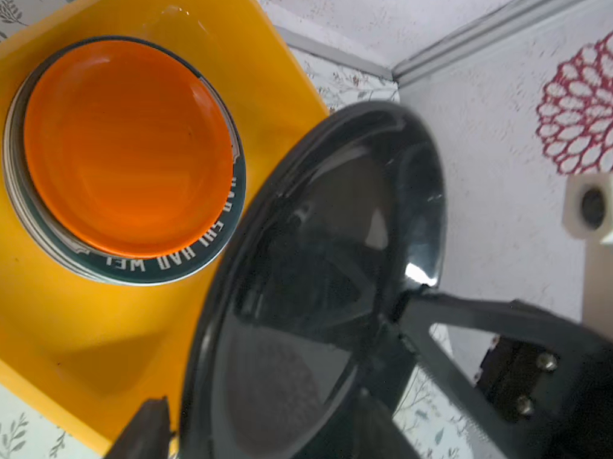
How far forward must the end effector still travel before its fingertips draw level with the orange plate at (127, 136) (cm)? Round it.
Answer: 23
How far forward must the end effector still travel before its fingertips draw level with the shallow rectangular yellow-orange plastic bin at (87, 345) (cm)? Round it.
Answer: 16
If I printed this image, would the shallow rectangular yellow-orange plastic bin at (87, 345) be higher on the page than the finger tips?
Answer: yes
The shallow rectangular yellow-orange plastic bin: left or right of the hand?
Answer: left
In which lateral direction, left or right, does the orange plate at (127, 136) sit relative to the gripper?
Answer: left
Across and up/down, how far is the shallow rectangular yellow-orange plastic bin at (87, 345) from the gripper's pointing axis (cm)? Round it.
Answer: 13 to the left, 15 down
